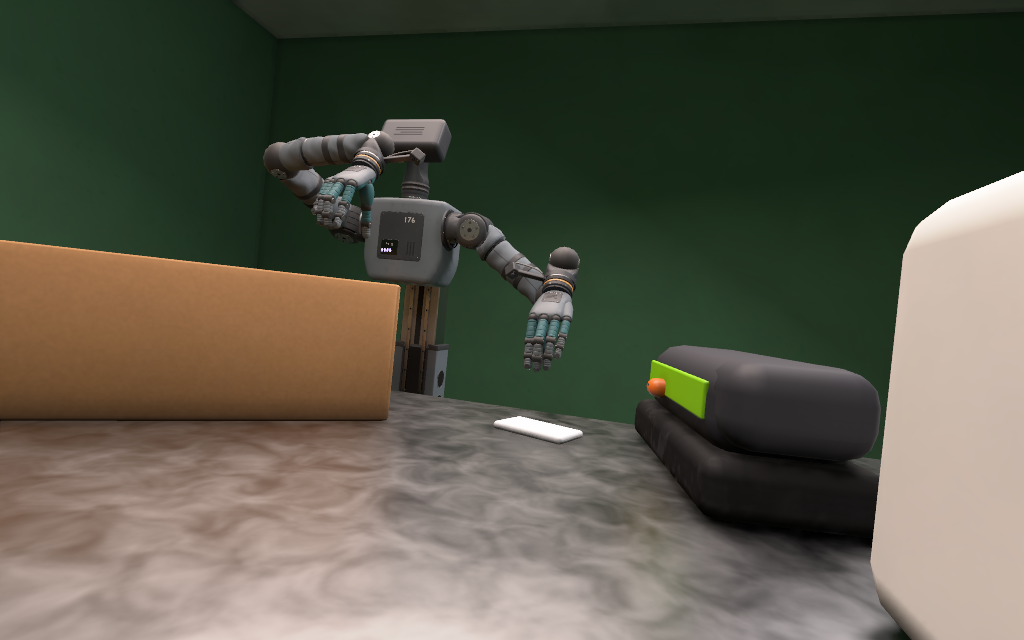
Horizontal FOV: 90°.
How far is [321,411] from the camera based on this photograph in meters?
0.775

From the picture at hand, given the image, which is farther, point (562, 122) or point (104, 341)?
point (562, 122)

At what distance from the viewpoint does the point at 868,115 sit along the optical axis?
9.246 ft

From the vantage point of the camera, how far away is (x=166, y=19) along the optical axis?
9.415 feet

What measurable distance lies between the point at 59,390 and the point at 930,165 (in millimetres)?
3638

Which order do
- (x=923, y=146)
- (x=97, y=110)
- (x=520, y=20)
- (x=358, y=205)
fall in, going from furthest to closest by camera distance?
(x=358, y=205)
(x=520, y=20)
(x=923, y=146)
(x=97, y=110)

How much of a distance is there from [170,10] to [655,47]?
2.810 meters

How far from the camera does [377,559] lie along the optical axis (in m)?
0.379

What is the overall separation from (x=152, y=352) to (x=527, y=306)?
2.641m

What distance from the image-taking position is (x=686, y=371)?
668 mm

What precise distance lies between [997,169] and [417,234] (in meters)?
3.155

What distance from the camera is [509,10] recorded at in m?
3.090

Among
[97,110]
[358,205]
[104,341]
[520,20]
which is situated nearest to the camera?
[104,341]

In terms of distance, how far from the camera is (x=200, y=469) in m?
0.527

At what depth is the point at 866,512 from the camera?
502 mm

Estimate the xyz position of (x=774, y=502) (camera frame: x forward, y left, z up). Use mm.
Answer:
(508, -261, -182)

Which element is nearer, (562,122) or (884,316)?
(884,316)

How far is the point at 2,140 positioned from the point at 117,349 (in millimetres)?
2418

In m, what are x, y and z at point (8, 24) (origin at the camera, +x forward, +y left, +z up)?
(2.181, 2.153, 1.263)

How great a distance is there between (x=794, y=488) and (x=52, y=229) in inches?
124.91

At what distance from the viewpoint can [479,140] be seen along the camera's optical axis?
10.970 feet

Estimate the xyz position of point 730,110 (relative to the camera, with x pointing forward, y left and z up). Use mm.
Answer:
(2985, -1278, 1226)

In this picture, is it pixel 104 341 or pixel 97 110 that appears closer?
pixel 104 341
